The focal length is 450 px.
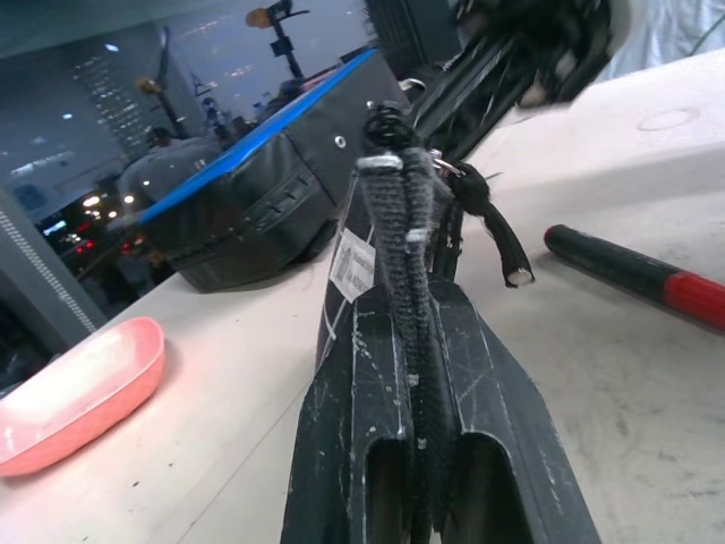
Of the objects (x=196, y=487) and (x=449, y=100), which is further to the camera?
(x=196, y=487)

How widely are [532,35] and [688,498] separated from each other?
0.16 meters

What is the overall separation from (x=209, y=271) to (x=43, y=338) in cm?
50.8

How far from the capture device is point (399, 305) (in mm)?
70

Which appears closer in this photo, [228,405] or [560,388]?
[560,388]

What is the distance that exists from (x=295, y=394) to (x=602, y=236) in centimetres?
21.2

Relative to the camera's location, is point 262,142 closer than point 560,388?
No

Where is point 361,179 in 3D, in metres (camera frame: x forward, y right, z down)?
(0.071, 0.000, -0.015)

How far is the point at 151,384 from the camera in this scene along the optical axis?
13.25 inches

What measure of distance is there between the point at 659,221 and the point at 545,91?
0.14 m

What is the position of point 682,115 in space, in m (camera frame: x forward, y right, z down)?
(0.379, 0.273, -0.137)

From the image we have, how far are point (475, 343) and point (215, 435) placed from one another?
0.803 ft

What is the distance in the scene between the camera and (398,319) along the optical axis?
70mm

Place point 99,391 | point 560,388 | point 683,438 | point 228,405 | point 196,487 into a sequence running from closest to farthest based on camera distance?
point 683,438 → point 560,388 → point 196,487 → point 228,405 → point 99,391

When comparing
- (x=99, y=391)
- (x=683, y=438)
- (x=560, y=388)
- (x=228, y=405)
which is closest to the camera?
(x=683, y=438)

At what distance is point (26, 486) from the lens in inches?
12.33

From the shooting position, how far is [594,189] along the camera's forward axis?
0.33 metres

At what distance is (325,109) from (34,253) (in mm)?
536

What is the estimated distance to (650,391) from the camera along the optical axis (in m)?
0.17

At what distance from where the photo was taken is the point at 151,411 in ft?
1.08

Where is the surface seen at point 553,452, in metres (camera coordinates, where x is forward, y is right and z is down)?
(0.057, 0.025, 0.023)

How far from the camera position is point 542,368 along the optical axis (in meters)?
0.21

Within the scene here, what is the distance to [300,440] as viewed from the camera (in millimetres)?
61
